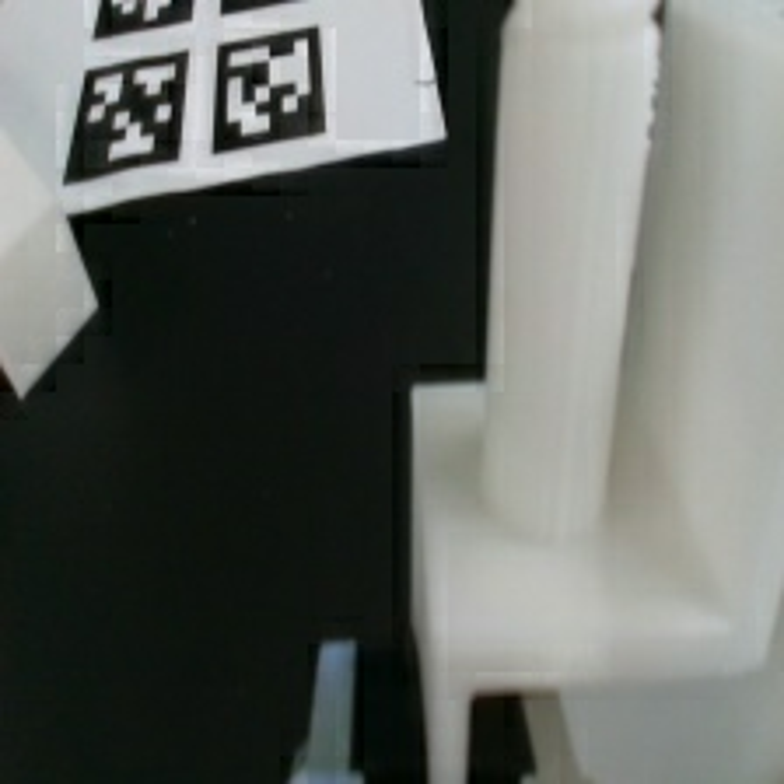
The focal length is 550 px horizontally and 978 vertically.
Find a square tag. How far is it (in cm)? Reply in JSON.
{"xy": [271, 89], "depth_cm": 24.8}
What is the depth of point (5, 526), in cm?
16.9
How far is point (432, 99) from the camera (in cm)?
24.2
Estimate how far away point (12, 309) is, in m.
0.178
